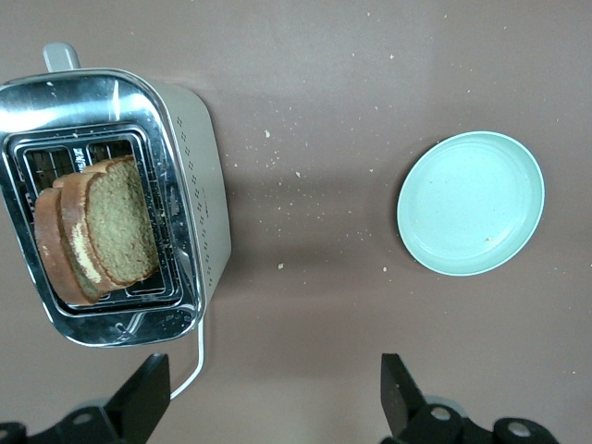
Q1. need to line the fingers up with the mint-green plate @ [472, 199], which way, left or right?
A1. right

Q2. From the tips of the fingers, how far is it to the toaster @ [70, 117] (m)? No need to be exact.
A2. 0.25m

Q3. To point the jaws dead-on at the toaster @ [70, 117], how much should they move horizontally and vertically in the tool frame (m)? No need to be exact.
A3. left by 0.17m, then up by 0.14m

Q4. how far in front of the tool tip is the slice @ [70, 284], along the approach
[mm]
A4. 111mm

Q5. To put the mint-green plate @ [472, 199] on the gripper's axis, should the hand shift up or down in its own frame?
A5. up

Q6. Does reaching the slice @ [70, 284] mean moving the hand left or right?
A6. left

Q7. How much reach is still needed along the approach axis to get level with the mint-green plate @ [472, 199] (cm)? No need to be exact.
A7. 34cm

